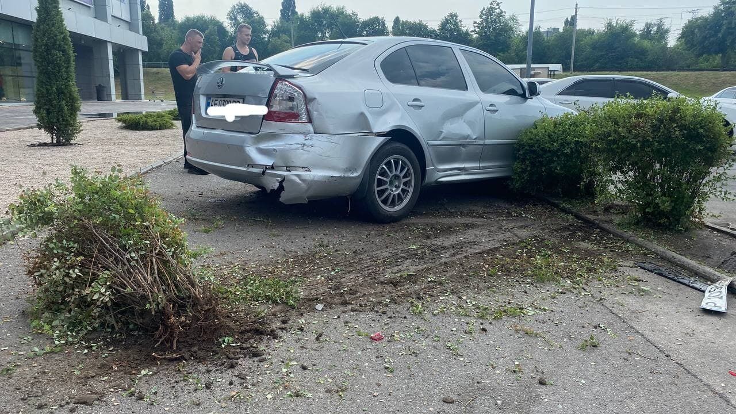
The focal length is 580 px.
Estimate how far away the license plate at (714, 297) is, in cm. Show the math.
Edges: (727, 278), (720, 312)
Physical size: about 24.3 cm
Size in pixels = sqrt((727 - 720)^2 + (312 - 278)^2) = 35 px
Distance = focal length * physical size / size in pixels = 580 * 24.3 / 35 = 402.7 cm
